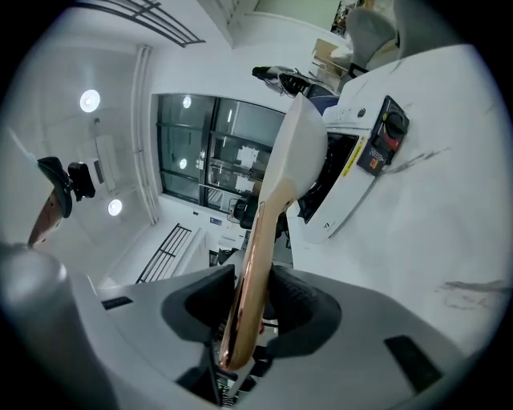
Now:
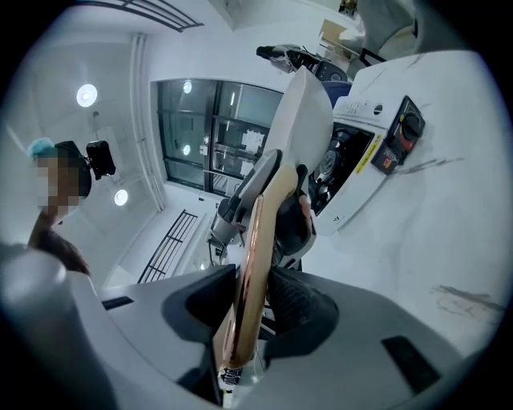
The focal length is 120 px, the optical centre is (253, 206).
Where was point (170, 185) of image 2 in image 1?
[165, 198]
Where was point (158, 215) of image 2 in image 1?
[151, 228]
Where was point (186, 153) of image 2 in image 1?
[182, 167]
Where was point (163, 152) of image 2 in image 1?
[159, 164]
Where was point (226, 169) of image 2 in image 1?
[221, 184]
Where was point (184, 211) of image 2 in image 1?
[178, 225]
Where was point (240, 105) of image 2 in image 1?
[236, 121]
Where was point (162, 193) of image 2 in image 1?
[156, 205]
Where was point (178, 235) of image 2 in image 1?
[171, 249]
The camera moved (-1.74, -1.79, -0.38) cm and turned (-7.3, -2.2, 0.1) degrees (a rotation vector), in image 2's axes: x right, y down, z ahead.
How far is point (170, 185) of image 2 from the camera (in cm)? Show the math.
Match in image 1: (165, 198)
Lens distortion: too large to triangulate
Depth by eye ≈ 402.1 cm
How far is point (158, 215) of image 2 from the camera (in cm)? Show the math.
Match in image 1: (151, 228)
Lens distortion: too large to triangulate
Depth by eye ≈ 422.1 cm
